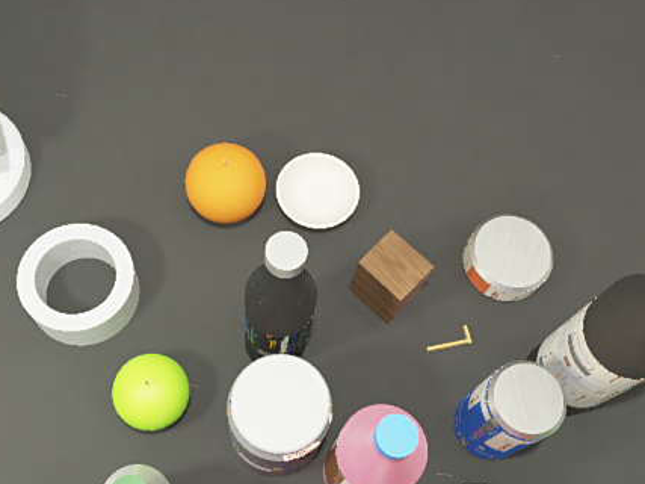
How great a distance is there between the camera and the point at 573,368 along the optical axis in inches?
27.01

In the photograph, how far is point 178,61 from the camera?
902 mm

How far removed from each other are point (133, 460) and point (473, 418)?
12.18 inches

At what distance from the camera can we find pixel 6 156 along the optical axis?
2.618ft

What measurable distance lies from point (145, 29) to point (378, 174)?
1.036 ft

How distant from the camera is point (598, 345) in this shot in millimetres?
634

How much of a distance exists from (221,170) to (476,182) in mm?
284

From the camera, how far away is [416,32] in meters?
0.946

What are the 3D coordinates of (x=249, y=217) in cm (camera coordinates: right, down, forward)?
(-7.6, -2.6, 83.4)

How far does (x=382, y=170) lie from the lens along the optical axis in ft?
2.855

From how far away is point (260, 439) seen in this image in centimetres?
62.5

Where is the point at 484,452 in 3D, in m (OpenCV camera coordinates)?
(0.147, 0.192, 0.732)

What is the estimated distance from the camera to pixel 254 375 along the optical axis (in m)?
0.645

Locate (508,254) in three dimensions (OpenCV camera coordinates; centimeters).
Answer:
(18.5, 1.3, 80.5)

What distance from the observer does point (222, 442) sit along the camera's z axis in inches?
29.18
